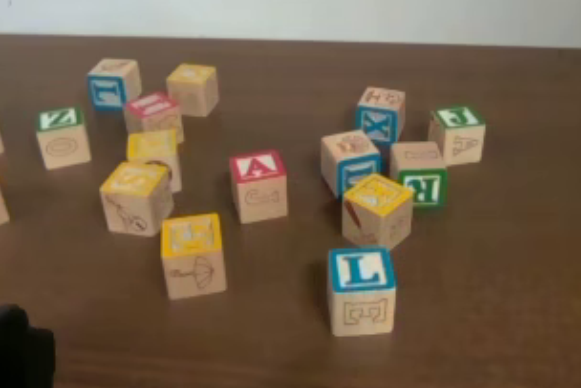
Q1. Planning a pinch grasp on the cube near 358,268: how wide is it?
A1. 3.2 cm

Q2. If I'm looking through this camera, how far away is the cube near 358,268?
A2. 30.1 cm

